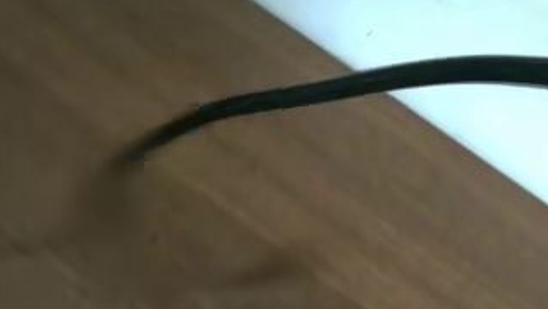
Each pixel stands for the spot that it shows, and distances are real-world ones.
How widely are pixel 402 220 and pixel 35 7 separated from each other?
0.29 m

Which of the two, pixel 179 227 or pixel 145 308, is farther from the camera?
pixel 179 227

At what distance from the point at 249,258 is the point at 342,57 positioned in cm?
17.0

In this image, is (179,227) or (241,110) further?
(241,110)

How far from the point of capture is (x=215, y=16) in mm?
417

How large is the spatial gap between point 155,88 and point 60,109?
2.39 inches

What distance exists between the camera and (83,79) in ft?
1.23

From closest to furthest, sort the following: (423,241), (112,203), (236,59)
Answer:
(112,203)
(423,241)
(236,59)

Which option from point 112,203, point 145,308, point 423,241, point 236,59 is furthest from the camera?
point 236,59

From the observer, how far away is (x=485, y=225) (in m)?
0.38

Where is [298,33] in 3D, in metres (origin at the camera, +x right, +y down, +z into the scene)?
(0.019, -0.090, 0.424)

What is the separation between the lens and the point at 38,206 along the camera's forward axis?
333 millimetres

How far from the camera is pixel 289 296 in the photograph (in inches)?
13.17

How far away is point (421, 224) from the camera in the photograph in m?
0.37

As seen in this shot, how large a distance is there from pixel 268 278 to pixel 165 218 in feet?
0.24

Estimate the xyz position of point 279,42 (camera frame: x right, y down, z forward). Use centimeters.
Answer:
(0.5, -8.2, 41.8)

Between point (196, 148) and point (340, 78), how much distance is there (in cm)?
11.4

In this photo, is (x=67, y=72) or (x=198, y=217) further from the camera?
(x=67, y=72)

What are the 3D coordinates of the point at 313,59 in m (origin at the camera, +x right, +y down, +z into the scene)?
(0.030, -0.070, 0.416)

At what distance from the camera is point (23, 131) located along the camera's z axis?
35.2 centimetres

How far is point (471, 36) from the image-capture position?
33.7 centimetres

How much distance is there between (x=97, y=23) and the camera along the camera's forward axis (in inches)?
15.62

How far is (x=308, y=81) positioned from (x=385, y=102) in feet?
0.19
